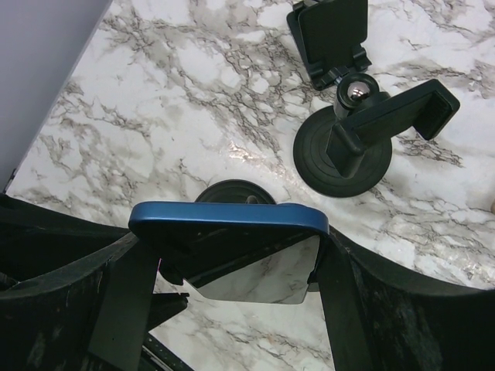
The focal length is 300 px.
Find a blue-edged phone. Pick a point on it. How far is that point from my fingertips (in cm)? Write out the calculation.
Where the fingertips would meet: pixel (237, 227), depth ~ 14.9 cm
Blue-edged phone: pixel (240, 253), depth ~ 12.4 cm
Forward = object depth - fingertip depth = 12.4 - 14.9 = -2.5 cm
Right of the fingertips ~ 0.2 cm
Down from the fingertips ~ 0.7 cm
Straight-line distance = sqrt(forward**2 + right**2 + down**2) = sqrt((-2.5)**2 + 0.2**2 + 0.7**2) = 2.6 cm
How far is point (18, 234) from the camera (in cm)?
13.1
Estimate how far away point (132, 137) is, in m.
0.442
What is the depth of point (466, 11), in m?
0.351
